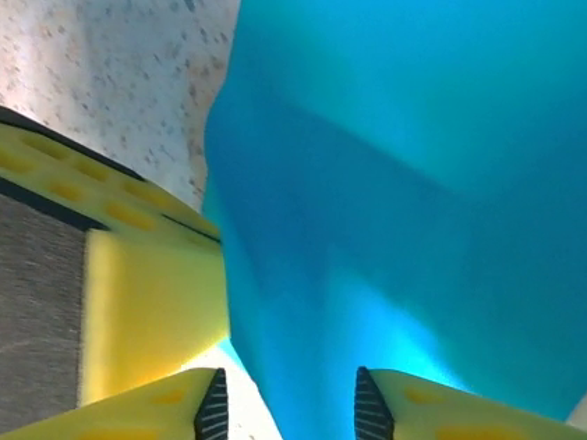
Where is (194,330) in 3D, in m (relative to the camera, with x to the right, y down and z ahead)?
(-0.019, 0.021, 0.106)

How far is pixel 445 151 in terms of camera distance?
0.314ft

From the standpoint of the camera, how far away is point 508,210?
9.1cm

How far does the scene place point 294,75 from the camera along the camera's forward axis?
0.114 metres

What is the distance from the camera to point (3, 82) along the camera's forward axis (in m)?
0.213

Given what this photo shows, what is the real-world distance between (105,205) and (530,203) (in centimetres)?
7.4

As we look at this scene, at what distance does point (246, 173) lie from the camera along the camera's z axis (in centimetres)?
13.1

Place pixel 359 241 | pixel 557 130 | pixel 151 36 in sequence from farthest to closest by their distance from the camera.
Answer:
pixel 151 36 > pixel 359 241 > pixel 557 130

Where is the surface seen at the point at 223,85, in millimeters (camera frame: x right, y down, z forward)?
(-17, -32, 129)

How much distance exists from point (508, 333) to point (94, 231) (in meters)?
0.072

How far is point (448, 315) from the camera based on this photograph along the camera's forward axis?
4.07 inches

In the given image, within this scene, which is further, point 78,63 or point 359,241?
point 78,63

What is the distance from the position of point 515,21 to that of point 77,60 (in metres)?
0.138

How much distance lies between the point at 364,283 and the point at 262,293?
0.104 ft

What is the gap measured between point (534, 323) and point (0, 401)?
3.50 inches

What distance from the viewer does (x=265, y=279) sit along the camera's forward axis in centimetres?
13.5

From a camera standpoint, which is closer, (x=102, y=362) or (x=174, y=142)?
(x=102, y=362)

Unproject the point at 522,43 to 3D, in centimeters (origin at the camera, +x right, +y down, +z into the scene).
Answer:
(3.5, -2.7, 8.3)

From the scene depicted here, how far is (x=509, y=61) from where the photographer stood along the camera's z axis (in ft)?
0.278

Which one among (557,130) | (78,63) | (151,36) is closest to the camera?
(557,130)

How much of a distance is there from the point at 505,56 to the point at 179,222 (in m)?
0.068

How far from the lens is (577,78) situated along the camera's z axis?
79 millimetres

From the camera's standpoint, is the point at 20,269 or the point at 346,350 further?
the point at 346,350
